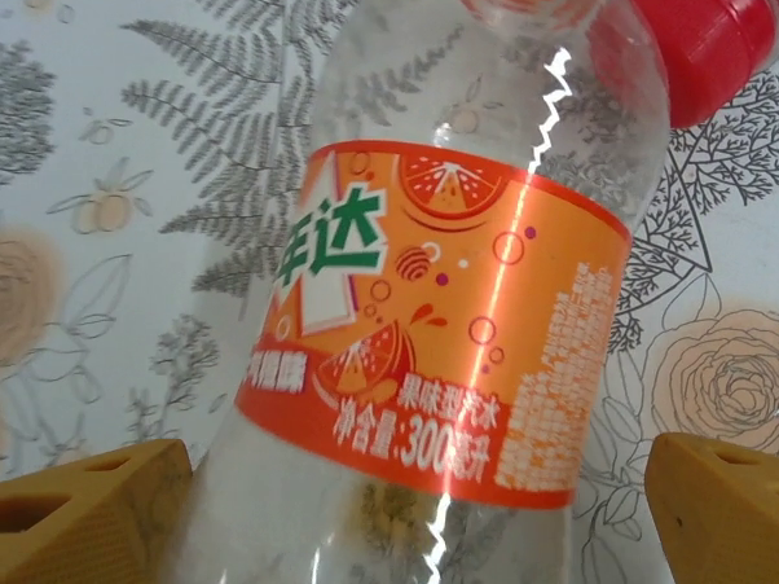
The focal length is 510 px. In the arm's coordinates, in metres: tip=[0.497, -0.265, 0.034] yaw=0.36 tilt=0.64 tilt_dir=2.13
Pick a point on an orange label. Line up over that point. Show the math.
Orange label: at (432, 343)
Spot straight below the gripper: (418, 463)
Error right in the image ~ 0.007 m
Error up in the image ~ 0.020 m
Image right, in the arm's axes = (cos(yaw), sin(yaw)) = (cos(0.36), sin(0.36)) = (0.936, 0.352)
Image up, in the arm's axes = (-sin(yaw), cos(yaw)) = (-0.352, 0.936)
Move = error right * image right + error up * image up = 0.007 * (0.936, 0.352) + 0.020 * (-0.352, 0.936) = (0.000, 0.021) m
New position = tip + move = (0.497, -0.265) + (0.000, 0.021) = (0.497, -0.244) m
Length of the move = sqrt(0.000**2 + 0.021**2) = 0.021 m
Lined up before moving (within 0.02 m)? 0.021 >= 0.02, so no
